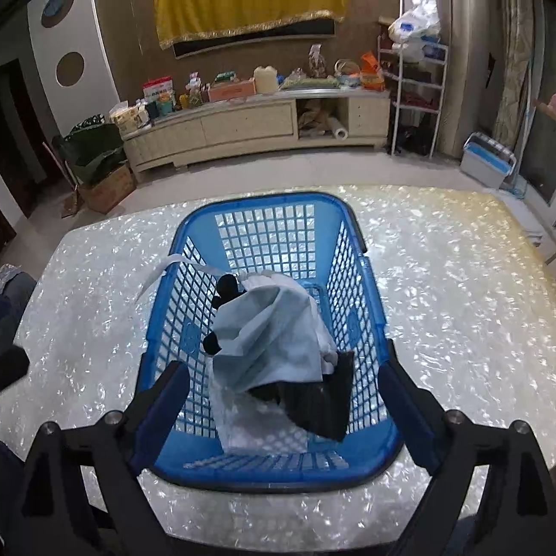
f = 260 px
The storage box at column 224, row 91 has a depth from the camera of 115 cm.
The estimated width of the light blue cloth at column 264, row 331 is 8 cm.
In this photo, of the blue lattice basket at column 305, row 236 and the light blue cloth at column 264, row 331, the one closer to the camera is the light blue cloth.
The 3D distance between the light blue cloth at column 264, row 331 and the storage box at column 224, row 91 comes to 154 cm.
